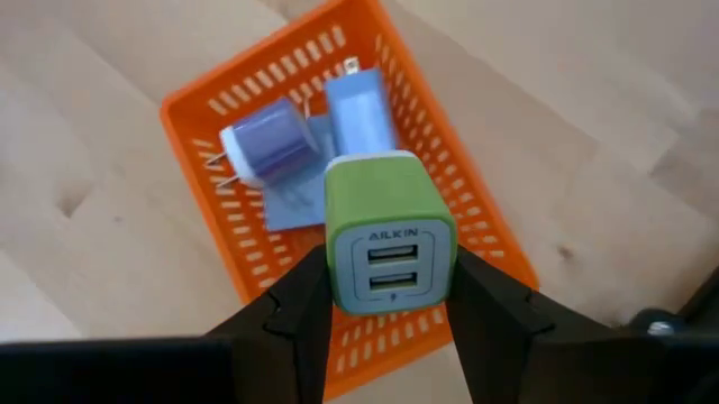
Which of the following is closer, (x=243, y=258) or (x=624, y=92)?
(x=243, y=258)

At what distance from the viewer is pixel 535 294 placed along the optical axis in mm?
71

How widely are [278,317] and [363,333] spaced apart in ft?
0.36

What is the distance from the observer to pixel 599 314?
0.605 ft

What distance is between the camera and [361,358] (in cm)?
15.2

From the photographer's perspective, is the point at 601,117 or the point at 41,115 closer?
the point at 601,117

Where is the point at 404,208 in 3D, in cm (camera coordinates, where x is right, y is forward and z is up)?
(1.1, 8.7, -0.2)

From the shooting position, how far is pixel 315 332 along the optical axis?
7.4 cm

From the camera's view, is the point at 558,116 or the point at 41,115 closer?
the point at 558,116

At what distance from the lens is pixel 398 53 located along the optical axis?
156 mm

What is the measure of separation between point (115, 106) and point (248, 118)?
14.0cm

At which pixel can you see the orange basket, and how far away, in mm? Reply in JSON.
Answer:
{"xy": [202, 146], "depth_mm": 177}

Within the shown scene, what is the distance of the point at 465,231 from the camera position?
167 millimetres

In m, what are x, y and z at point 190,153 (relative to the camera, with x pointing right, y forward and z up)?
(-0.078, 0.170, 0.022)

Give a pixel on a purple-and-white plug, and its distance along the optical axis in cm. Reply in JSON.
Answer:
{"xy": [267, 143], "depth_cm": 15.8}

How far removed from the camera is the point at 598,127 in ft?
0.63

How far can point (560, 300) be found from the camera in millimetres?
188

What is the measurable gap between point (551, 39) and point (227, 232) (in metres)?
0.20

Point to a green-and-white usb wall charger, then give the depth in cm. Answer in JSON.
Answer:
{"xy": [390, 241], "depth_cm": 8.7}

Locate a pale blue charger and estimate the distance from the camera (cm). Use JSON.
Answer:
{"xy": [362, 112], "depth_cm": 16.1}
